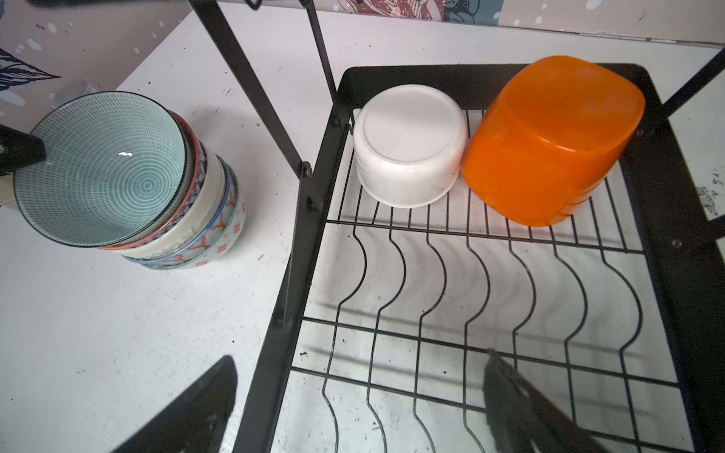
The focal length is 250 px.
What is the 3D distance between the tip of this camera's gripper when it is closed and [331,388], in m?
0.148

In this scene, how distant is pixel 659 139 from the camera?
0.206 metres

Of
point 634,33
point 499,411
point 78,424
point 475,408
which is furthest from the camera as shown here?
point 634,33

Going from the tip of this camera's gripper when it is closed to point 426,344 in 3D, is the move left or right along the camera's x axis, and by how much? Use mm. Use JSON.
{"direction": "right", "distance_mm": 56}

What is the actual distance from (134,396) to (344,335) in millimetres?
211

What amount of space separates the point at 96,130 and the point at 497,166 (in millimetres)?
326

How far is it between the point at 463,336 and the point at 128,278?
1.200 feet

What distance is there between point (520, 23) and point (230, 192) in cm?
47.7

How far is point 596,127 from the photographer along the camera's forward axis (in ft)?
0.560

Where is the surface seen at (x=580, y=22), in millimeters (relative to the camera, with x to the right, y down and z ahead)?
(314, -269, 365)

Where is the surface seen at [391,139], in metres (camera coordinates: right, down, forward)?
(0.027, -0.068, 0.223)

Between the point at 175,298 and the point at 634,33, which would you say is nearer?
the point at 175,298

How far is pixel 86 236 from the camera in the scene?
0.613ft

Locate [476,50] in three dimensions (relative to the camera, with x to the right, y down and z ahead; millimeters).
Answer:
(166, -232, 366)

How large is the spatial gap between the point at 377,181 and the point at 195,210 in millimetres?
150

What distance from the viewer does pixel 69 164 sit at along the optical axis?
200 millimetres

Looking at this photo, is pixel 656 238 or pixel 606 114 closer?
pixel 606 114

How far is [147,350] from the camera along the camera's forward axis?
0.259m

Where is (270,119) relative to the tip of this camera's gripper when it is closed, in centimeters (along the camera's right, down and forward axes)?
(-4.8, -10.3, 4.5)

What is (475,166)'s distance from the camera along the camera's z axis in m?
0.229

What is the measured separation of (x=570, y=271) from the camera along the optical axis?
0.219 metres

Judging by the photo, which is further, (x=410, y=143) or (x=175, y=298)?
(x=175, y=298)

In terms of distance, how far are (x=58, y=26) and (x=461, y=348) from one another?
74.4cm

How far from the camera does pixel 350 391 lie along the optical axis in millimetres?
212

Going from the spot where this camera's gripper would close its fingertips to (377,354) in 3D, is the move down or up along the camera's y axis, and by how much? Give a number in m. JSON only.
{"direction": "down", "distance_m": 0.055}

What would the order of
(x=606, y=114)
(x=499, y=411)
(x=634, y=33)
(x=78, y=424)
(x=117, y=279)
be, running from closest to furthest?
(x=499, y=411) < (x=606, y=114) < (x=78, y=424) < (x=117, y=279) < (x=634, y=33)

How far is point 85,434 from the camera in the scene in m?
0.236
